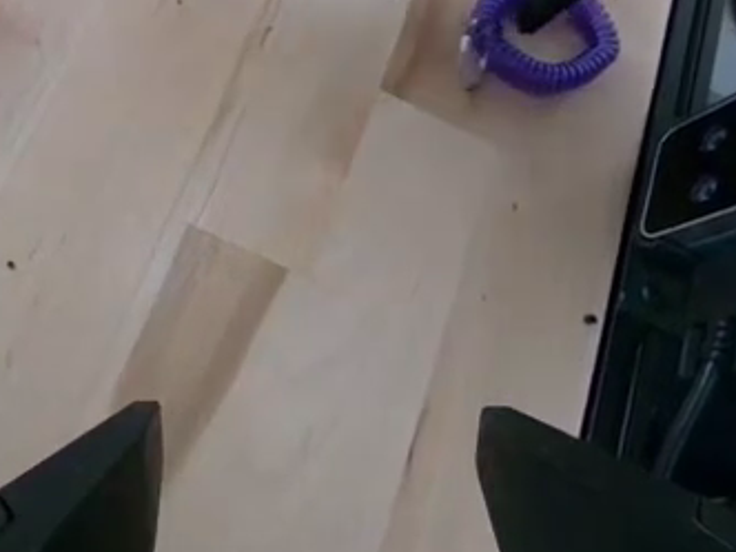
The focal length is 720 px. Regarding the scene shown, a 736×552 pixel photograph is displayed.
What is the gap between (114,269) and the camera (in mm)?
190

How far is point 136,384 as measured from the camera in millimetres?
184

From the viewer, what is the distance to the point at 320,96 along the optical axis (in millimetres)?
230

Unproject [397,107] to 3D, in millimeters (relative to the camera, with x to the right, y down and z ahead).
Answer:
(8, -54, 240)

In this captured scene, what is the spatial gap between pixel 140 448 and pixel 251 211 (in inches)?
5.15

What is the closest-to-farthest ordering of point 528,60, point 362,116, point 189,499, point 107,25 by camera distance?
point 189,499 < point 107,25 < point 362,116 < point 528,60

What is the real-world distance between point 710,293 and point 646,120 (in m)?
0.081

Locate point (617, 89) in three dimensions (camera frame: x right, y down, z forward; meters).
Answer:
(0.087, -0.066, 0.276)

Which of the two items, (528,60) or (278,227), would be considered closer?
(278,227)

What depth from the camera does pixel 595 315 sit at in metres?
0.244

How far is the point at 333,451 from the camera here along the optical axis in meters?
0.199

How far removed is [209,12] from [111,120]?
50 mm

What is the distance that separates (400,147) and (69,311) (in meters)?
0.115

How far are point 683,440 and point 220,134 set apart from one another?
6.23 inches

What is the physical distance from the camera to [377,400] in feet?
0.683

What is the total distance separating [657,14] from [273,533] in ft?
0.779

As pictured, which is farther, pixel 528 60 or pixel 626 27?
pixel 626 27

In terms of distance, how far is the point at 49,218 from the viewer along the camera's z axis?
18.7cm

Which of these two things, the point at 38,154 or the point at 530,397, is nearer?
the point at 38,154

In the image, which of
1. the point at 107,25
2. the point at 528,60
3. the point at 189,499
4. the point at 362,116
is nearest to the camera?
the point at 189,499

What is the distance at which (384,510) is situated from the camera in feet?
0.655

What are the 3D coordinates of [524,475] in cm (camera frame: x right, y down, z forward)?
(1.9, 2.5, 9.2)

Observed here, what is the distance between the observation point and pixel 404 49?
0.247 metres
